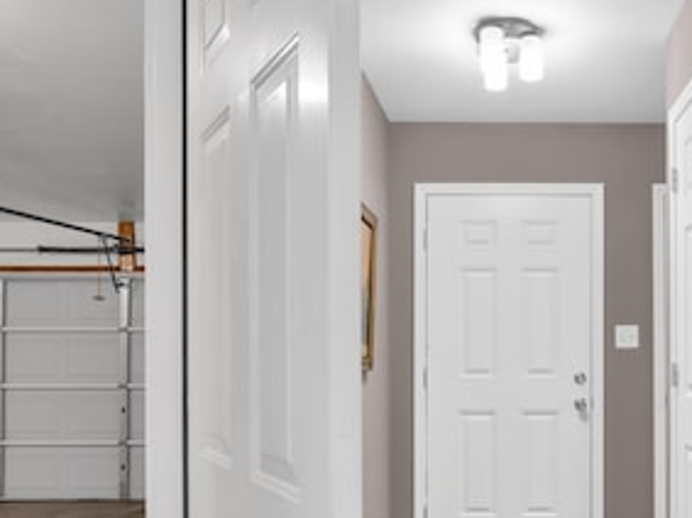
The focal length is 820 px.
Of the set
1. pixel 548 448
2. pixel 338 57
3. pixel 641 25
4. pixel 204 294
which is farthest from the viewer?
pixel 548 448

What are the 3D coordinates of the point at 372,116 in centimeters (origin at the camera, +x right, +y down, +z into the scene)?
(15, -67, 405)

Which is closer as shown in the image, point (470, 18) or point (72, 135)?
point (470, 18)

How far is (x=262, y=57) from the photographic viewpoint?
124 centimetres

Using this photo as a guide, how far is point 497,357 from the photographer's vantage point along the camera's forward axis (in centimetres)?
421

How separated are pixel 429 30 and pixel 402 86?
66 centimetres

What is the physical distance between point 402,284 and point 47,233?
4338 mm

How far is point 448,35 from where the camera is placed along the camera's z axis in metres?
3.34

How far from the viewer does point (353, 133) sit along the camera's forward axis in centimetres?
98

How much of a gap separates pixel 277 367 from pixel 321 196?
11.0 inches

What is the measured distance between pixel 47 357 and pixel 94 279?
2.49 ft

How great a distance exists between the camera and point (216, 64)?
151cm

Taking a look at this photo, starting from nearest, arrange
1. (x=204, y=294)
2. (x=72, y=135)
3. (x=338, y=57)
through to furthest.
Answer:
(x=338, y=57) < (x=204, y=294) < (x=72, y=135)

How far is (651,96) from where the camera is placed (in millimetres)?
3829

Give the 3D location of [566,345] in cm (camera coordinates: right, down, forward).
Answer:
(114, 45, 416)

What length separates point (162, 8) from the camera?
174 cm

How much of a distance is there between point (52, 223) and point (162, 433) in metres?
6.18

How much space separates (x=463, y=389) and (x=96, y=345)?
164 inches

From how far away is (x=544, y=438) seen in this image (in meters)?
4.12

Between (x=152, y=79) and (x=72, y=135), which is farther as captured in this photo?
(x=72, y=135)

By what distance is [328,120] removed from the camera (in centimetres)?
96

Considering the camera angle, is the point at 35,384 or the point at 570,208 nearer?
the point at 570,208

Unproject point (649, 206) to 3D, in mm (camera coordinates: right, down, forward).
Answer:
(1597, -287, 4197)
